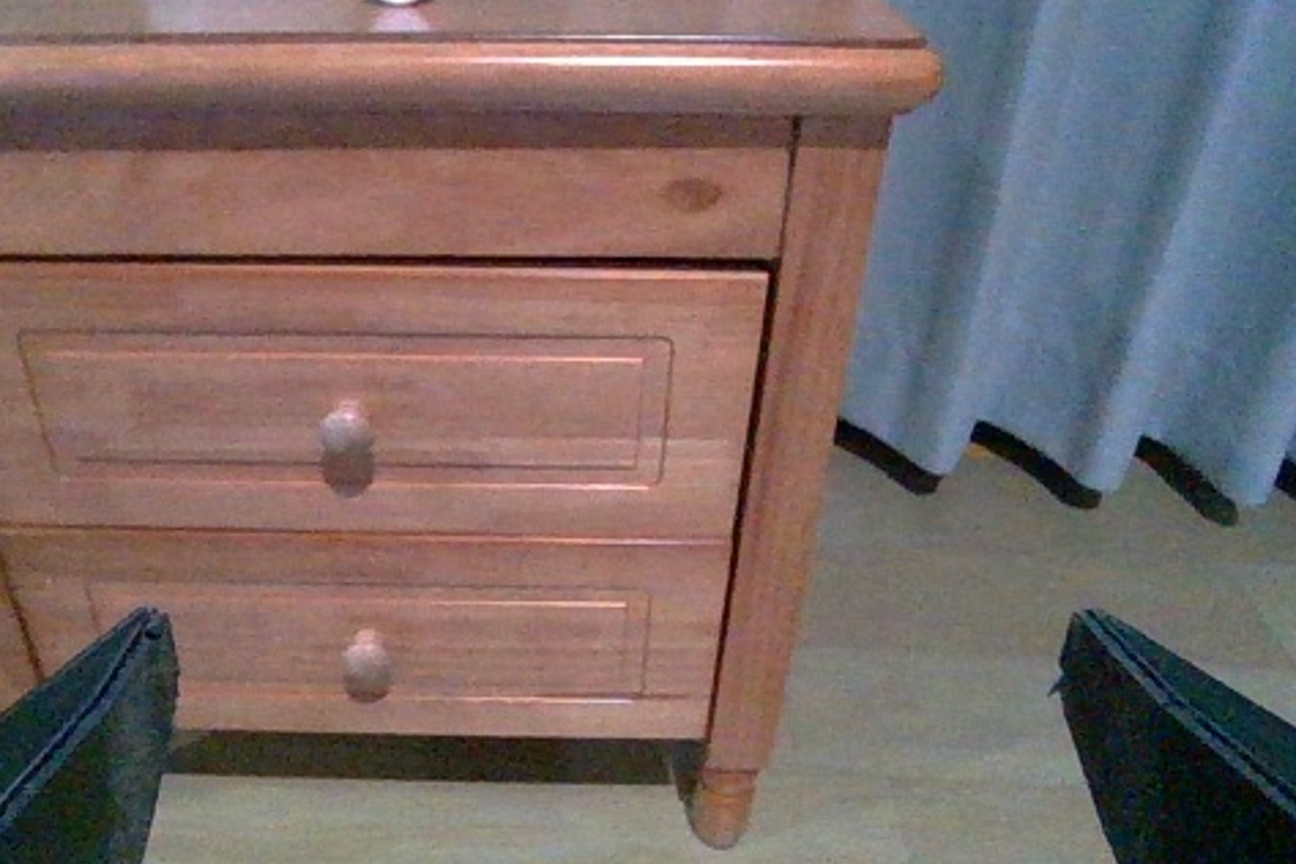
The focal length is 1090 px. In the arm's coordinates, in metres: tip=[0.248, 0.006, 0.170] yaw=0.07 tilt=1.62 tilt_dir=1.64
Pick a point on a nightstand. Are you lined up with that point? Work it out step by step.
Nightstand: at (824, 282)
Going straight down, the gripper lands: below the image
Offset right in the image ≈ 0.118 m
Offset up in the image ≈ 0.362 m
Image right, in the arm's axes = (cos(yaw), sin(yaw)) = (cos(0.07), sin(0.07)) = (0.998, 0.070)
Image up, in the arm's axes = (-sin(yaw), cos(yaw)) = (-0.070, 0.998)
Move = offset right × image right + offset up × image up = 0.118 × (0.998, 0.070) + 0.362 × (-0.070, 0.998) = (0.092, 0.370) m
New position = tip + move = (0.248, 0.006) + (0.092, 0.370) = (0.340, 0.376) m
Distance to move = √(0.092² + 0.370²) = 0.381 m
Lined up (within 0.02 m)? 0.381 ≥ 0.02, so no
